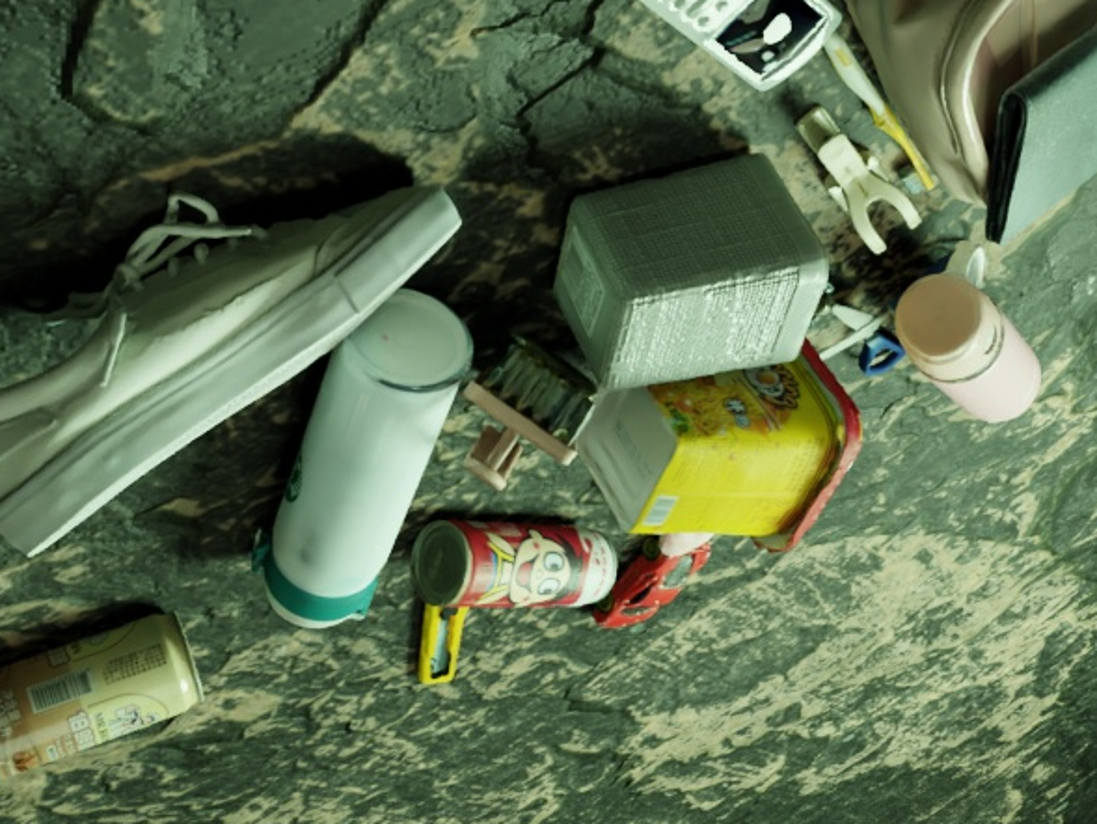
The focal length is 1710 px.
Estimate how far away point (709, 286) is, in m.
0.86
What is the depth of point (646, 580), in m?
1.22
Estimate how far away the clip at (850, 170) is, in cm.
94.6
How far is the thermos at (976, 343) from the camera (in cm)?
112.5
